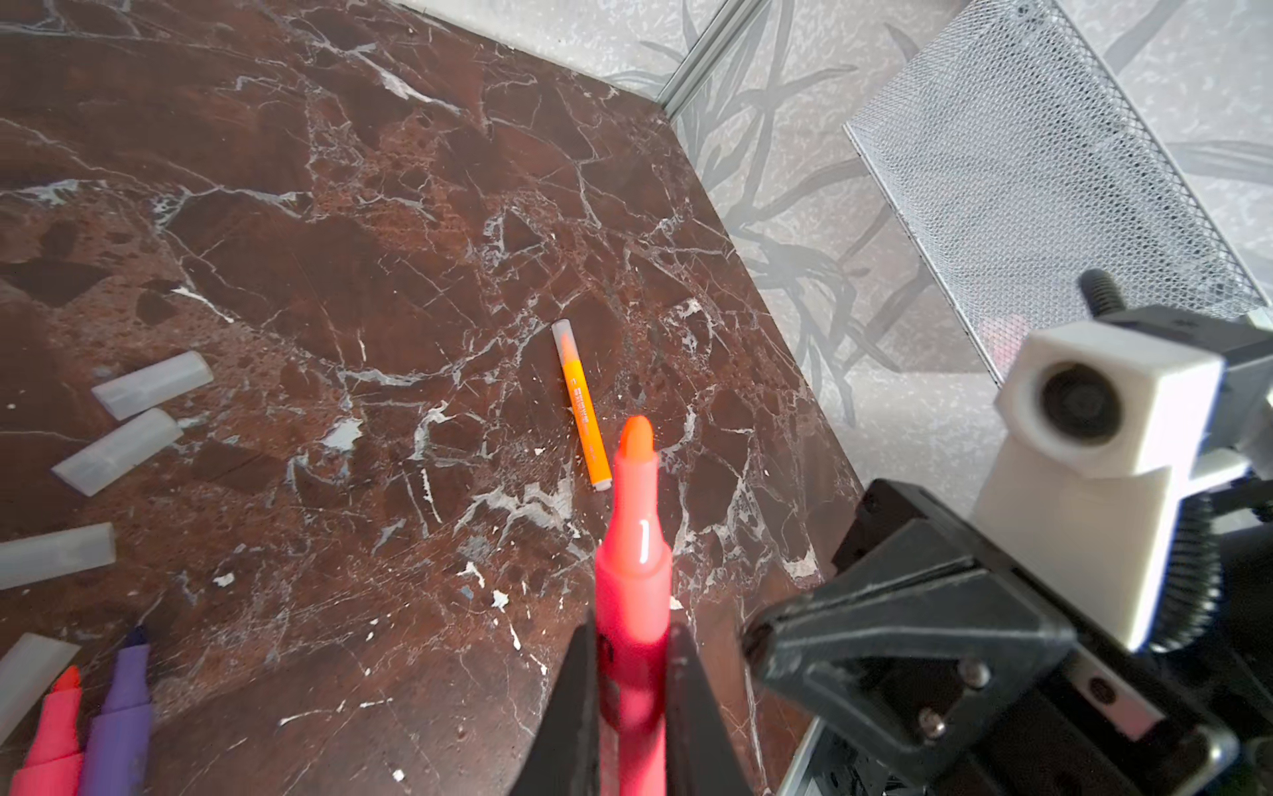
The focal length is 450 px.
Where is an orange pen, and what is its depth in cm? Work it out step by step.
Pixel: (572, 369)
Edge pixels: (558, 320), (604, 489)
Size in pixels = √((604 - 558)² + (489 - 320)²) = 175 px
Physical size ≈ 13.5 cm
Depth = focal length × physical size / size in pixels = 450 × 13.5 / 175 = 34.7 cm
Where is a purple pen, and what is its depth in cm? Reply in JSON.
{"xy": [126, 725], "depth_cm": 15.8}
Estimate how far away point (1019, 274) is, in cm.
51.0
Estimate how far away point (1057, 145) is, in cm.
46.4
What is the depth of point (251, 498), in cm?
21.3
